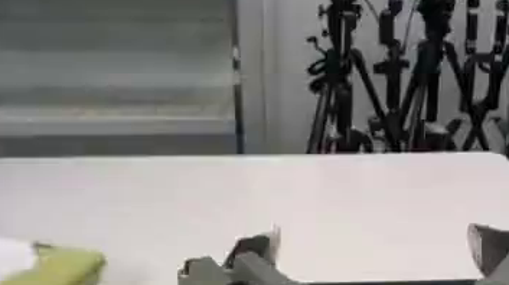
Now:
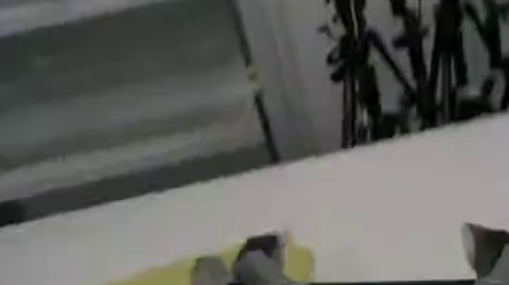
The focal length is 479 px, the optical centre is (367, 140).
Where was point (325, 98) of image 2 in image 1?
[299, 104]
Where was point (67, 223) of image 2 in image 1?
[30, 166]
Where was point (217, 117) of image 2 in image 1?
[191, 99]
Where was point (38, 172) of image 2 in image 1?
[0, 114]
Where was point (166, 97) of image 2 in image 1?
[144, 70]
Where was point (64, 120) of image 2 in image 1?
[35, 70]
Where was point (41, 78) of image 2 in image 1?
[22, 24]
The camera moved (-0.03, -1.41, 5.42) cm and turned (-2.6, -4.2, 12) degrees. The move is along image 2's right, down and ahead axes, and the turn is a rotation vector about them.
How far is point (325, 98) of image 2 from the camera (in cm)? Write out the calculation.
In image 1: (299, 104)
Lens distortion: small
Corrected for the turn = (299, 104) rotated by (2.6, 4.2, -12) degrees = (326, 94)
Parallax in y = 94 - 98 = -4 px, too small to triangulate
Depth ≈ 169.6 cm
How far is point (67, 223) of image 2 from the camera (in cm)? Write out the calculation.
In image 1: (30, 166)
Lens distortion: small
Corrected for the turn = (30, 166) rotated by (2.6, 4.2, -12) degrees = (91, 206)
Parallax in x = 91 - 67 = 24 px
Pixels from centre = 91 - 367 = -276 px
Depth = (focal length · move right - pixels from centre · move ahead) / parallax = (479 · (-0.03) - (-276) · 5.42) / 24 = (-14.37 - (-1495.92)) / 24 = 1481.55 / 24 = 61.7 cm
